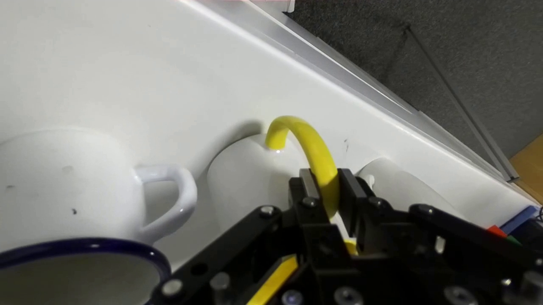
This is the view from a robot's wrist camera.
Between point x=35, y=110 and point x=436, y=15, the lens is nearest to point x=35, y=110.
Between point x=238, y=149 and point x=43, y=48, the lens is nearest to point x=43, y=48.
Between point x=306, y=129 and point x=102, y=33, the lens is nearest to point x=102, y=33.
